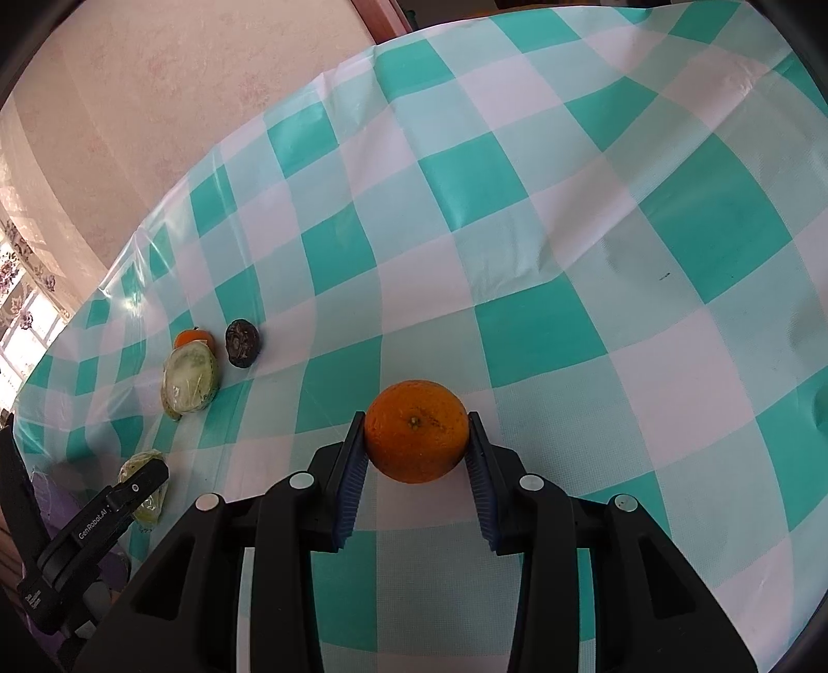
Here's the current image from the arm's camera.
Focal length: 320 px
Taking the dark round fruit located at x=242, y=339 as reference, the orange fruit located at x=415, y=421 appears on the right side in the photo.
Shifting the dark round fruit located at x=242, y=339 onto where the teal checked cloth located at x=567, y=216 is means going, along the camera's axes, 223 mm to the right, 69 mm up and 70 mm back.
toward the orange fruit located at x=415, y=421, the camera-relative depth direction for the dark round fruit located at x=242, y=339: closer
